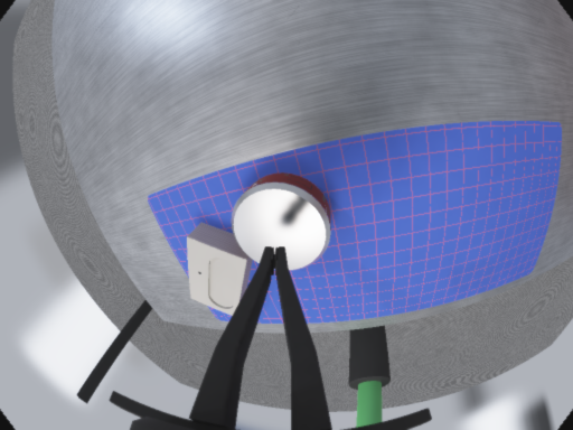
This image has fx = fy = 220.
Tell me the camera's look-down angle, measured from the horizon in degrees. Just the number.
61
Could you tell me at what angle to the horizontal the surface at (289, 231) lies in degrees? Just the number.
0
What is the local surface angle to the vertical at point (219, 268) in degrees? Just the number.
90
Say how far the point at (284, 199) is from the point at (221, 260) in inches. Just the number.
4
